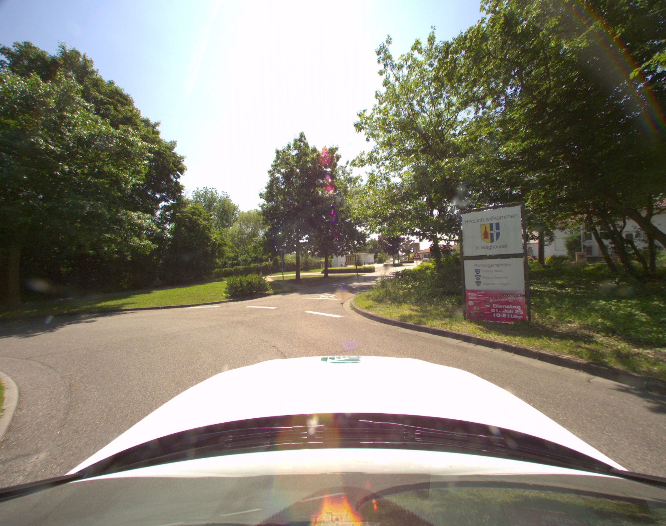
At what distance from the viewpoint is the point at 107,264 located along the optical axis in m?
20.5

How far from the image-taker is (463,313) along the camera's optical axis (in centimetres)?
604

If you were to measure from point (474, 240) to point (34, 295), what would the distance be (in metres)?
24.2

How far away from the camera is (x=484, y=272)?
5.78 meters

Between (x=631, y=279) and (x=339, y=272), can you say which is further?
(x=339, y=272)

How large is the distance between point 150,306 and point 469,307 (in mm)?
12718

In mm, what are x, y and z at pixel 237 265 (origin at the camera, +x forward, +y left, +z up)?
(36160, 14546, -627)

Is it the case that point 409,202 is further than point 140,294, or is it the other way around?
point 140,294

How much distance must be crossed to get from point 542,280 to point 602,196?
421 cm

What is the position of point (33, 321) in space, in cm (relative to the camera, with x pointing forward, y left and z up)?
(923, 1128, -218)

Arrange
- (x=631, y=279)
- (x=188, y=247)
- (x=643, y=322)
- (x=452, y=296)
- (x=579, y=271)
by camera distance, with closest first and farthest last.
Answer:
(x=643, y=322) → (x=452, y=296) → (x=631, y=279) → (x=579, y=271) → (x=188, y=247)

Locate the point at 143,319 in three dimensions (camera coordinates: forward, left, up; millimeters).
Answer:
(8169, 6368, -1877)

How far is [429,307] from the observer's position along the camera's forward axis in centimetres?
761

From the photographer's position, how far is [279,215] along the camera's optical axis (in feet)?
80.5

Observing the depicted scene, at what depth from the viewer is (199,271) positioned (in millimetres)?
25363

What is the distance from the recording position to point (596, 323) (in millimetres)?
4615

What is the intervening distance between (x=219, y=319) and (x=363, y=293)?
6532 mm

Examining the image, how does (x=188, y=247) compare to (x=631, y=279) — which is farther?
(x=188, y=247)

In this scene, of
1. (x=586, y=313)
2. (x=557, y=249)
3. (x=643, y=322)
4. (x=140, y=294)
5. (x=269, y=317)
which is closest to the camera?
(x=643, y=322)

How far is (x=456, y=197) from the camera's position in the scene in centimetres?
1031

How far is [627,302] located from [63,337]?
1303 cm

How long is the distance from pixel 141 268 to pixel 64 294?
15.0 ft

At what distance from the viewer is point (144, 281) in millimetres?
20636
